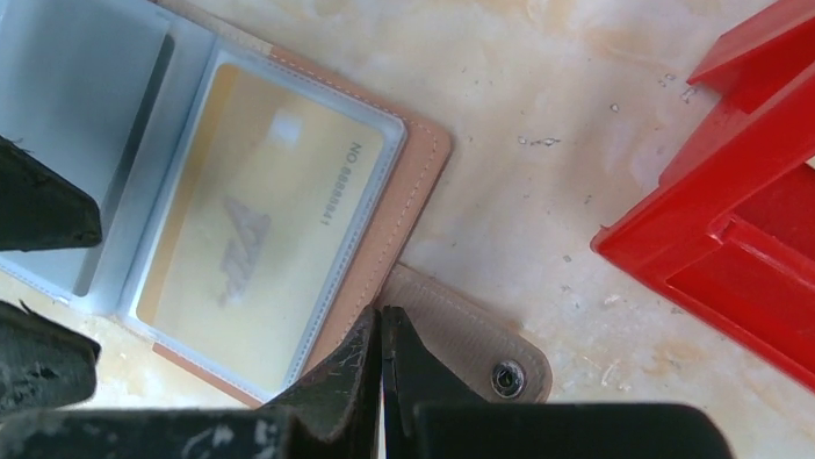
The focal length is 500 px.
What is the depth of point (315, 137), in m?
0.142
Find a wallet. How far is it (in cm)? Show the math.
Position in the image: (255, 173)
Opposite edges: (88, 311), (231, 24)
Apparent size = sqrt((231 - 88)**2 + (311 - 24)**2) = 321 px
Real size ~ 9.9 cm
Distance = focal length * real size / apparent size = 500 * 9.9 / 321 = 15.4 cm
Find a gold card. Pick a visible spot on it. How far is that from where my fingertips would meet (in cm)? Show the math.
Where the fingertips would meet: pixel (385, 317), depth ~ 14.9 cm
Gold card: pixel (283, 156), depth ~ 14.4 cm
Forward = object depth - fingertip depth = 14.4 - 14.9 = -0.5 cm
Right of the fingertips ~ -2.9 cm
Down from the fingertips ~ -4.7 cm
Distance = sqrt(forward**2 + right**2 + down**2) = sqrt((-0.5)**2 + (-2.9)**2 + (-4.7)**2) = 5.5 cm
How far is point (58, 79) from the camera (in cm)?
14.9
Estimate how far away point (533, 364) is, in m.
0.144
